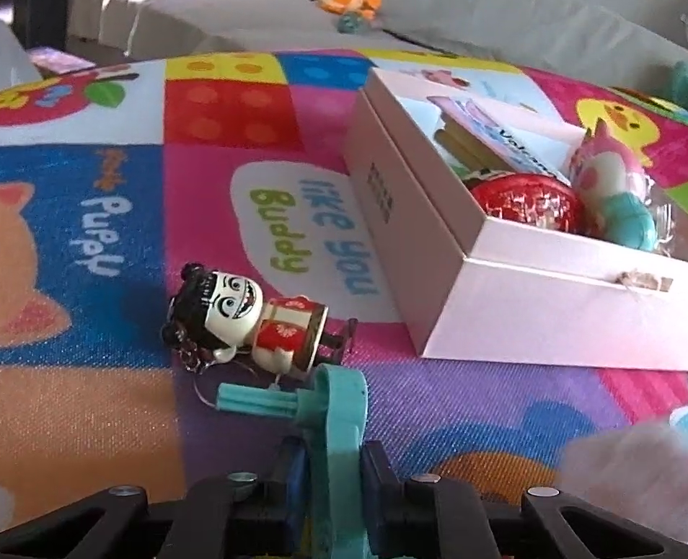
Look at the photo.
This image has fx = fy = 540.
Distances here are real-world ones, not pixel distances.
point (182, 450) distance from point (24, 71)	85.9 centimeters
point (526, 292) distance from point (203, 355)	12.7 centimeters
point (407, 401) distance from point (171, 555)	14.3 centimeters
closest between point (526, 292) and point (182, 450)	point (182, 450)
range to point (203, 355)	18.3 centimeters
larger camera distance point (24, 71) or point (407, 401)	point (24, 71)
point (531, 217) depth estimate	21.7 centimeters
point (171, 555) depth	6.9 centimeters
